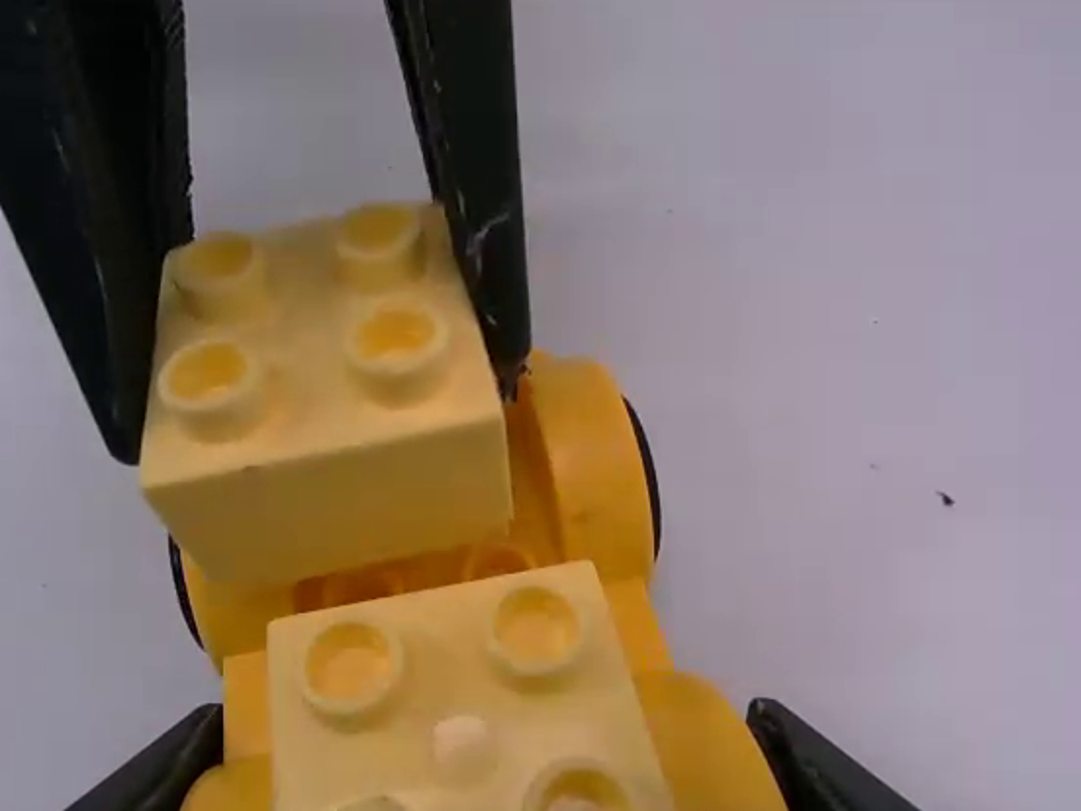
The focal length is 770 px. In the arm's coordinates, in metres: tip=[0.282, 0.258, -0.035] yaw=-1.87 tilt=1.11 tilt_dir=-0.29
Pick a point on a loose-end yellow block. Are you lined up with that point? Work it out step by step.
Loose-end yellow block: pixel (318, 408)
Spot straight below the gripper: (493, 747)
Error right in the picture ≈ -0.015 m
Error up in the picture ≈ 0.015 m
Picture right, in the arm's axes = (cos(yaw), sin(yaw)) = (cos(-1.87), sin(-1.87)) = (-0.295, -0.956)
Picture up, in the arm's axes = (-sin(yaw), cos(yaw)) = (0.956, -0.295)
Move = error right × picture right + error up × picture up = -0.015 × (-0.295, -0.956) + 0.015 × (0.956, -0.295) = (0.019, 0.010) m
New position = tip + move = (0.282, 0.258) + (0.019, 0.010) = (0.301, 0.268) m
Length of the move = √(0.019² + 0.010²) = 0.021 m
Lined up (within 0.02 m)? 0.021 ≥ 0.02, so no
